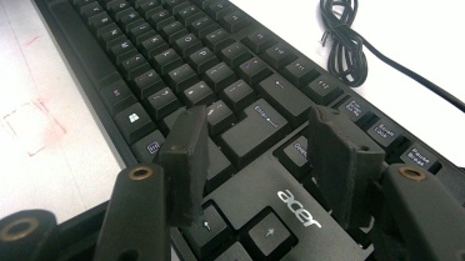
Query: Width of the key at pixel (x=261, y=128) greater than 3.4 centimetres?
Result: no
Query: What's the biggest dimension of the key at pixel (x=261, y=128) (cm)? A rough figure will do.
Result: It measures roughly 4 centimetres.
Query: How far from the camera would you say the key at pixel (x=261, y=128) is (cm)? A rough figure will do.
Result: The camera is 14 centimetres from the key at pixel (x=261, y=128).
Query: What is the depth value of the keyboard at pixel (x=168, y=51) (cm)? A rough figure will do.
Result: Roughly 18 centimetres from the viewpoint.
